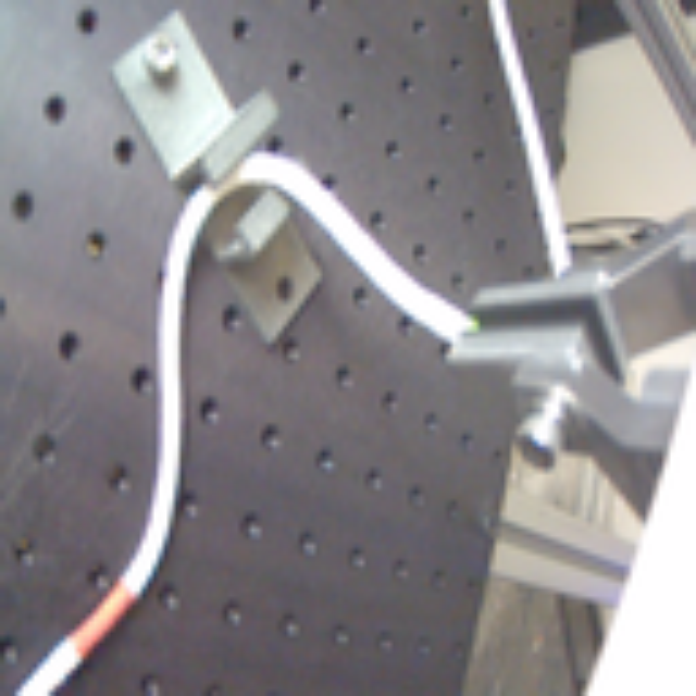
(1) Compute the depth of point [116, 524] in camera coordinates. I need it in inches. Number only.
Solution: 6.6
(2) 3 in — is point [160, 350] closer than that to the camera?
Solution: No.
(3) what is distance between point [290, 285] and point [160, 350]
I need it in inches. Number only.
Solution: 2.0
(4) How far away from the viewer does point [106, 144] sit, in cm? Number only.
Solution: 16.4
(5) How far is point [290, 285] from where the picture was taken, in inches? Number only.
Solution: 8.0
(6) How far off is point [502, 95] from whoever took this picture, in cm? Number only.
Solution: 27.8
